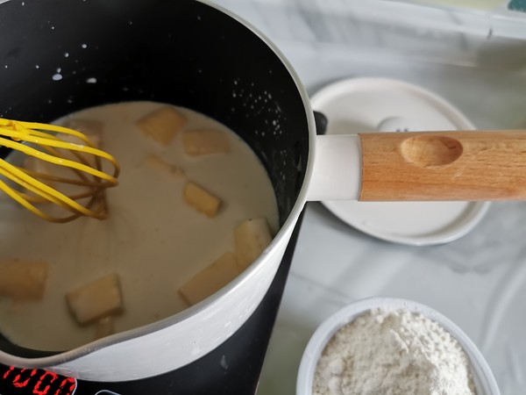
**Question:** Distance between the white pot lid @ <387, 118> and the hole in wooden handle @ <430, 150> please
**Answer:** Approximately 0.151m.

**Question:** How far back from the lens is the hole in wooden handle @ <430, 150>?
**Answer:** Approximately 0.429m.

**Question:** How far into the scene is the butter cube @ <210, 279>, counting from the camera?
**Answer:** Approximately 0.483m.

**Question:** Say the depth of pixel <415, 313>.
**Answer:** Approximately 0.464m.

**Question:** For the log: distance between pixel <351, 61> and the butter cube @ <210, 279>?
**Answer:** Approximately 0.227m.

**Question:** Checking: how far is the white pot lid @ <387, 118> from my camera right now?
**Answer:** Approximately 0.577m.

**Question:** I want to know how far pixel <351, 61> is from the camera.
**Answer:** Approximately 0.618m.

